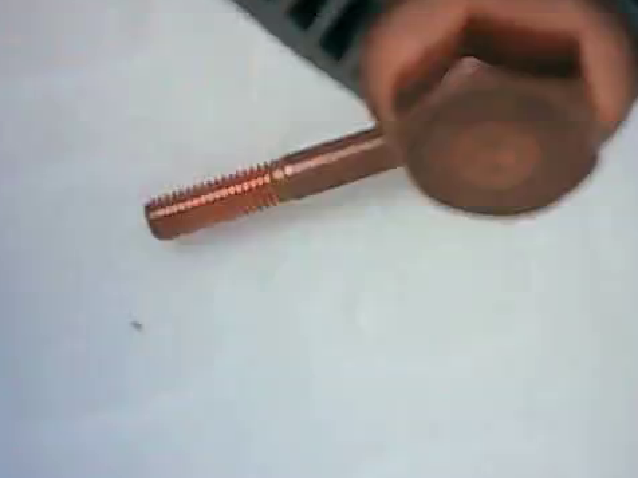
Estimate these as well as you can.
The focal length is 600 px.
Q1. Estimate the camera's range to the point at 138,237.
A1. 30.5cm.

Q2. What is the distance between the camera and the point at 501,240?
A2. 28.5cm.

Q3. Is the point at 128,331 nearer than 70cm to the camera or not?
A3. Yes.

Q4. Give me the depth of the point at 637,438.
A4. 27.4cm.

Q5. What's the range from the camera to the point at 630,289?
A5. 27.7cm.

